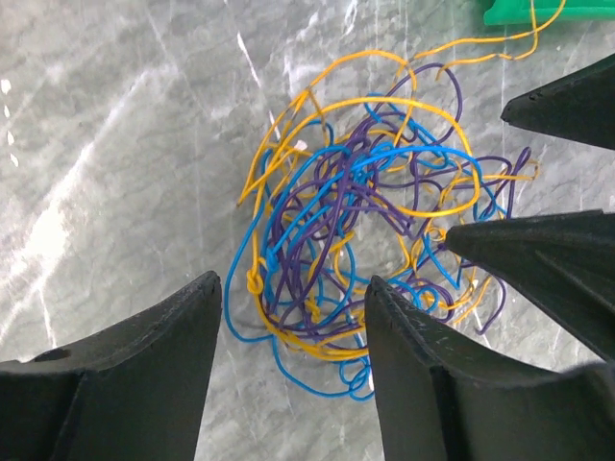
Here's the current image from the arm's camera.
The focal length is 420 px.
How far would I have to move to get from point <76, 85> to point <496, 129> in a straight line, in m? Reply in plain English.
Approximately 0.235 metres.

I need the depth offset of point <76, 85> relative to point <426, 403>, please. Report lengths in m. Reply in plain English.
0.104 metres more distance.

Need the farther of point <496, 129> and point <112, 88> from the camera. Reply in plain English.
Probably point <496, 129>.

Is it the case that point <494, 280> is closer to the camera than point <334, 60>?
Nope.

